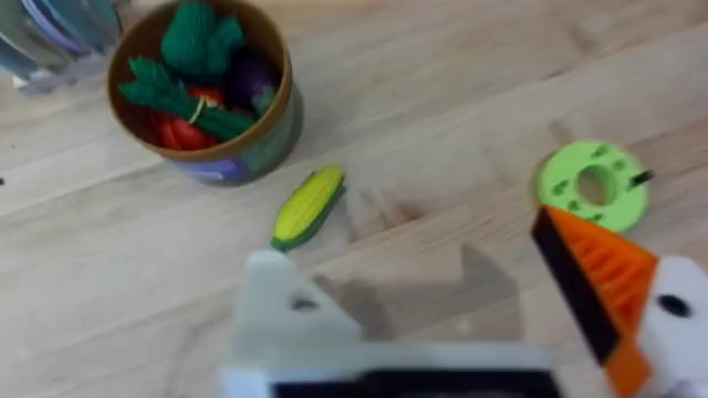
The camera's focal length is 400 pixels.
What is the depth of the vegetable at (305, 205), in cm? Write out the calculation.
Real size ≈ 3.7 cm
Edge pixels: (292, 194), (323, 222)
Apparent size = √((323 − 292)² + (222 − 194)²) = 42 px
Distance from the camera = focal length × real size ÷ apparent size = 400 × 3.7 ÷ 42 = 35.2 cm
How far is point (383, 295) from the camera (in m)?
0.355
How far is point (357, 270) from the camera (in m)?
0.362
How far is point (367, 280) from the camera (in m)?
0.359
